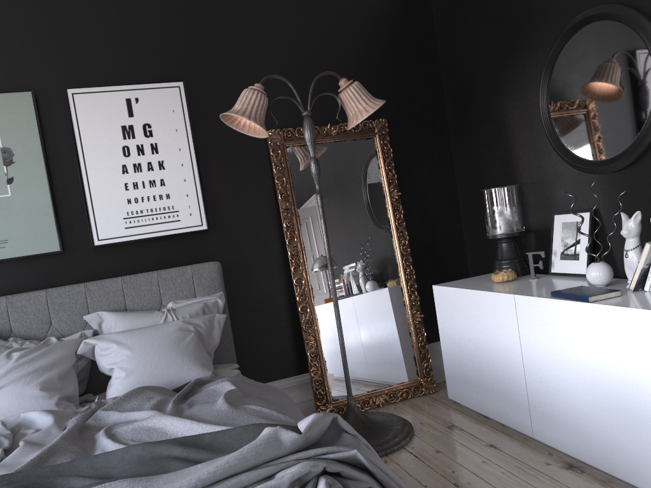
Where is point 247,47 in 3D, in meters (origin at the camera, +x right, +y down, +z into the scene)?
(-0.58, -1.53, 4.17)

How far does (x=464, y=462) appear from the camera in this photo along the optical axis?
3169 mm

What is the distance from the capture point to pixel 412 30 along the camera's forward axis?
460 centimetres

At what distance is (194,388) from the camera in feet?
10.0

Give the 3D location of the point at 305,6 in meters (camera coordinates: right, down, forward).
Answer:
(-0.15, -1.90, 4.31)

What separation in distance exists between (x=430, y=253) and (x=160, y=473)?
10.5 ft

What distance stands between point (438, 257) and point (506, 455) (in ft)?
6.16

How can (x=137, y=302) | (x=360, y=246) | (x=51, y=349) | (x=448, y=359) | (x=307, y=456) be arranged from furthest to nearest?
(x=360, y=246) > (x=448, y=359) > (x=137, y=302) > (x=51, y=349) > (x=307, y=456)

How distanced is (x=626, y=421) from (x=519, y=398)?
78 centimetres

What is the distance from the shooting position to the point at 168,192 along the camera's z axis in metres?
3.94

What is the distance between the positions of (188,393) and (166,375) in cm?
30

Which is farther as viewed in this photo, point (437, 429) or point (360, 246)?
point (360, 246)

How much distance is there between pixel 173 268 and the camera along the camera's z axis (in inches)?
153

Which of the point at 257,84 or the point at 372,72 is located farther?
the point at 372,72

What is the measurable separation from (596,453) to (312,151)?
233cm

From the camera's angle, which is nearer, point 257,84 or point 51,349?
point 51,349

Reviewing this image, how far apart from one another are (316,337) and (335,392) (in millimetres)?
436

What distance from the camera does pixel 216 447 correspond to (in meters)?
2.05

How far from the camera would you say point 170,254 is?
13.1 ft

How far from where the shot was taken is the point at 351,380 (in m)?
4.24

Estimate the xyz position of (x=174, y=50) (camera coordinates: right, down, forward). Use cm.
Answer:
(-107, -145, 400)

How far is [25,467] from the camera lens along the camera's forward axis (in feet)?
6.88

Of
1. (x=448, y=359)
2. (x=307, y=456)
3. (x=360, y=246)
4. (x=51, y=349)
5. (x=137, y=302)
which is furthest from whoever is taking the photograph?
(x=360, y=246)
